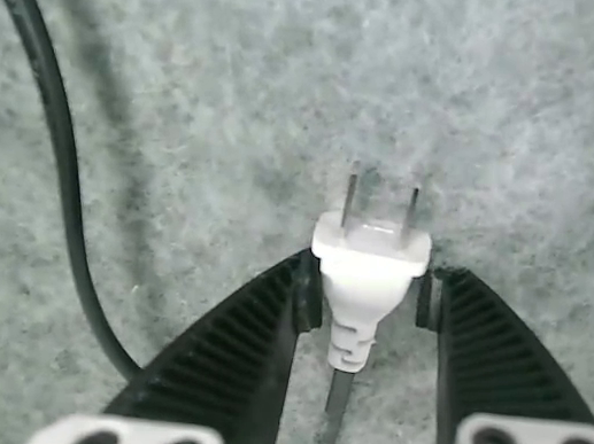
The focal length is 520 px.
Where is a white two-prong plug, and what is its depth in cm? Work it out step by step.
Location: (372, 258)
Endpoints: (313, 238), (403, 297)
Apparent span = √((403 - 313)² + (297 - 238)²) = 108 px
Real span ≈ 2.3 cm
Depth = focal length × real span / apparent span = 520 × 2.3 / 108 = 11.1 cm
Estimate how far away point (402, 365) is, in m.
0.135
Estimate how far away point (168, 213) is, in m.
0.116
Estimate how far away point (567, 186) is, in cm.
11.1
